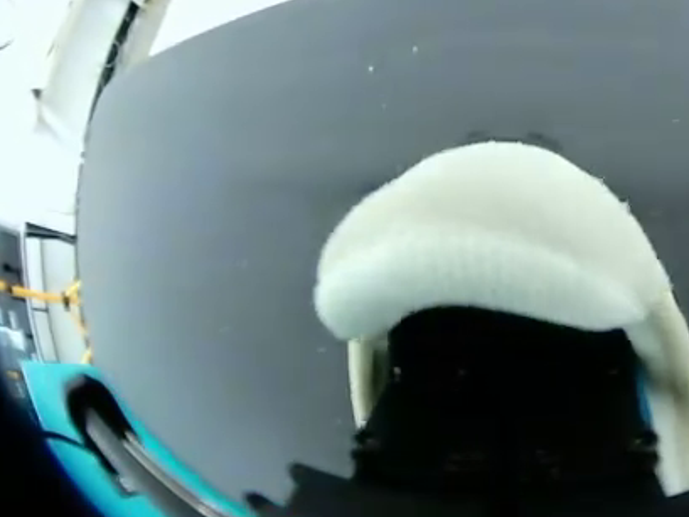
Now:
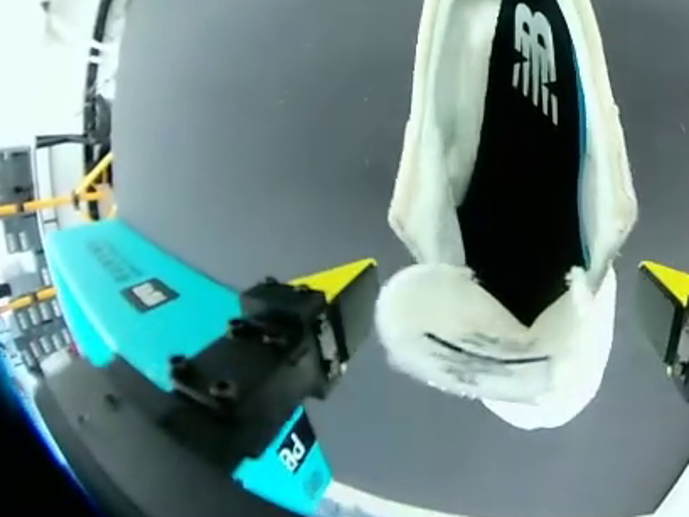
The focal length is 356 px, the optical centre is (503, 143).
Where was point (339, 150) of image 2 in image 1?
[300, 405]
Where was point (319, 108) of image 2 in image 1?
[266, 351]
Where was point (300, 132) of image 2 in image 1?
[251, 372]
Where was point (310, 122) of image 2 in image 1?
[260, 364]
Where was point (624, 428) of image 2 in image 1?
out of view
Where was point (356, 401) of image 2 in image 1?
out of view
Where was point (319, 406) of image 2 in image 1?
out of view
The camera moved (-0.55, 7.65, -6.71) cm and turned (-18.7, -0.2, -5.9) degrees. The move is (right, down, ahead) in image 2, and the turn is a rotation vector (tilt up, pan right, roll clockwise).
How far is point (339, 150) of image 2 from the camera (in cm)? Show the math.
Same point in image 1: (300, 405)
Lens distortion: too large to triangulate
Estimated depth ≈ 23.3 cm
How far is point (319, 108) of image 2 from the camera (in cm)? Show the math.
Same point in image 1: (266, 351)
Lens distortion: too large to triangulate
Estimated depth ≈ 23.3 cm
